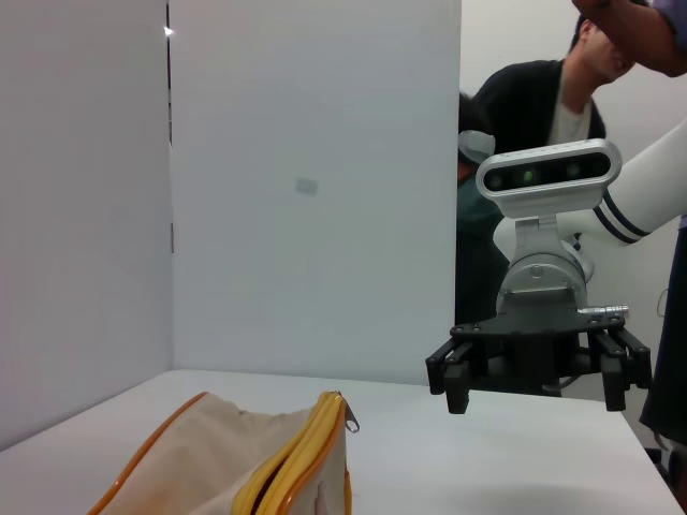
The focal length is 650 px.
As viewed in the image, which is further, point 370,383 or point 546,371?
point 370,383

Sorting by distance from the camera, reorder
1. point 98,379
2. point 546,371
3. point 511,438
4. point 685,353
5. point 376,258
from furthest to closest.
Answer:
point 685,353, point 376,258, point 98,379, point 511,438, point 546,371

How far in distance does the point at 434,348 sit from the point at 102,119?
494 millimetres

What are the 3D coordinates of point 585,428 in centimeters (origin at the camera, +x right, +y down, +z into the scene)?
(26.0, 17.6, 69.0)

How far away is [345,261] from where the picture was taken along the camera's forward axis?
87.7cm

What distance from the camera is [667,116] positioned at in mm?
2015

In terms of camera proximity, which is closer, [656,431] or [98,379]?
[98,379]

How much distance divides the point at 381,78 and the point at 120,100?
1.066ft

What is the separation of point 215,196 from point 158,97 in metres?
0.152

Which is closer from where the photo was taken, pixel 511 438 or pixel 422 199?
pixel 511 438

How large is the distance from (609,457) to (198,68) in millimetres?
695

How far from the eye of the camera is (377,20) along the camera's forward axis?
0.837 m

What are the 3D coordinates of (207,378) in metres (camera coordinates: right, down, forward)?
(-0.174, 0.160, 0.887)

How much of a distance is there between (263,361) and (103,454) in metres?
0.329

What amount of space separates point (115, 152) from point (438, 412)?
0.488m

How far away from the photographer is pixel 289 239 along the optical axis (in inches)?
35.25

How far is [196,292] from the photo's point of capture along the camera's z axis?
937mm

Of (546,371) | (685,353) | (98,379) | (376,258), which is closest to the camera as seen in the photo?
(546,371)

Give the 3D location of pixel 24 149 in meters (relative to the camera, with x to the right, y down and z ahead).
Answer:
(-0.302, -0.108, 0.639)

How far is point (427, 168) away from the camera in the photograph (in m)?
0.839

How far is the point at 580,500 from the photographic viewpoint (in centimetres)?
51.8

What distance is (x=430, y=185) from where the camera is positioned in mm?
839

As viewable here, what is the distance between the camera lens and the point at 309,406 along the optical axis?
758 mm
